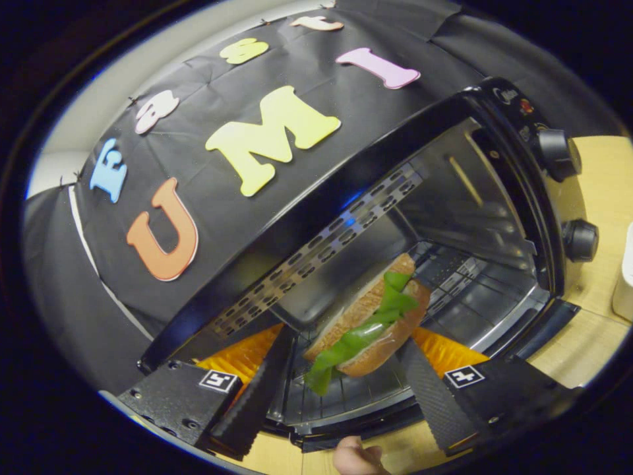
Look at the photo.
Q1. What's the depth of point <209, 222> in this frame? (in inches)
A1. 21.1

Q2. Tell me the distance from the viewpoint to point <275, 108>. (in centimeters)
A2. 53.7

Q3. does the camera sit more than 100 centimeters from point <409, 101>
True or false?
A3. False.

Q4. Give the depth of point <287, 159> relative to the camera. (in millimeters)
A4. 534

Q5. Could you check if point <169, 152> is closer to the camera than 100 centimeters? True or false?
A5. True.

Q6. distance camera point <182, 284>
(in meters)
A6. 0.504

